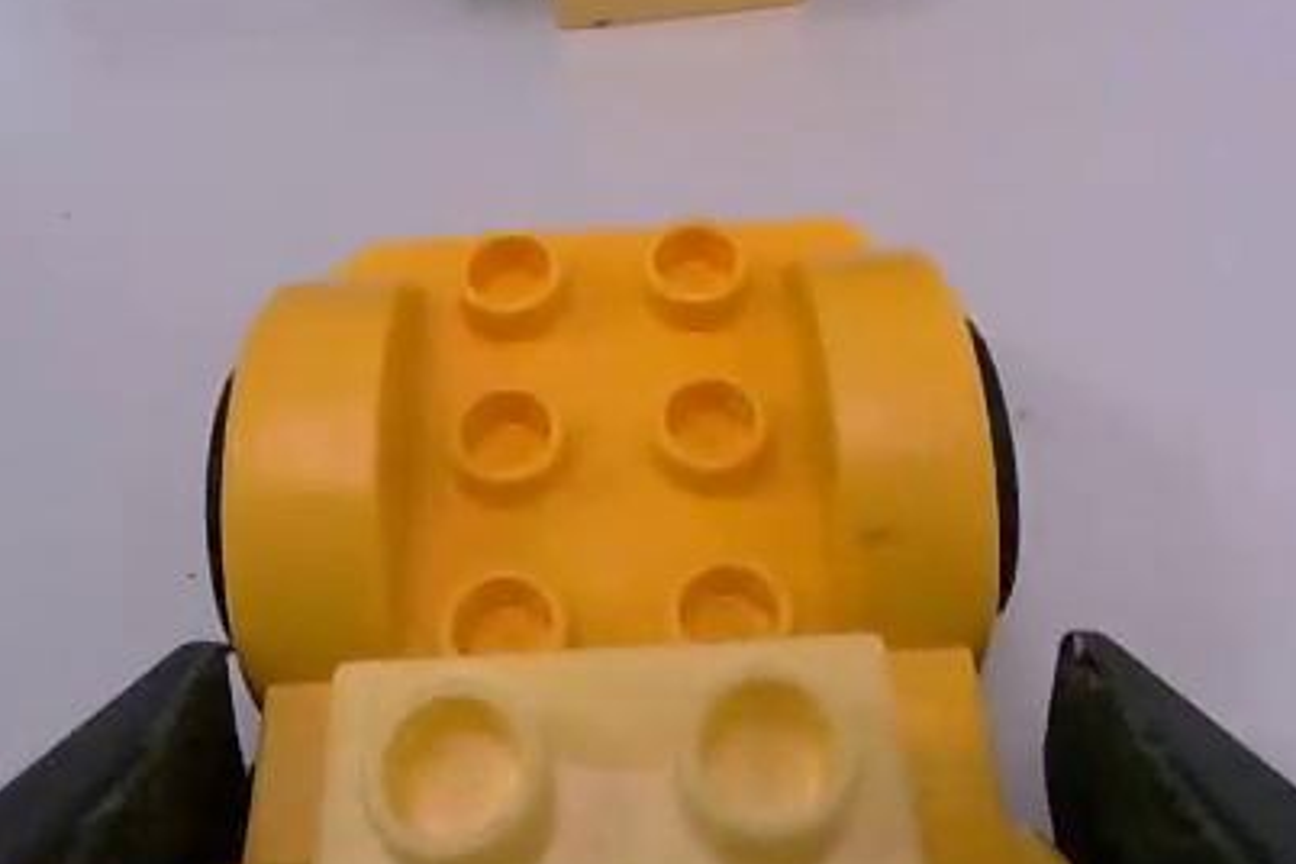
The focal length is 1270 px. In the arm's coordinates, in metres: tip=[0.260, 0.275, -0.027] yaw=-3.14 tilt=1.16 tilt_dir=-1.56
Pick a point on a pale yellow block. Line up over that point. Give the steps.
Pale yellow block: at (620, 846)
Going straight down, the gripper lands at: (651, 714)
Gap right in the picture ≈ -0.001 m
Gap up in the picture ≈ -0.016 m
Picture right, in the arm's axes = (cos(yaw), sin(yaw)) = (cos(-3.14), sin(-3.14)) = (-1.000, -0.002)
Picture up, in the arm's axes = (-sin(yaw), cos(yaw)) = (0.002, -1.000)
Move = gap right × picture right + gap up × picture up = -0.001 × (-1.000, -0.002) + (-0.016) × (0.002, -1.000) = (0.001, 0.016) m
New position = tip + move = (0.260, 0.275) + (0.001, 0.016) = (0.261, 0.291) m
Length of the move = √(0.001² + 0.016²) = 0.016 m
Lined up before the move (within 0.02 m)? 0.016 < 0.02, so yes
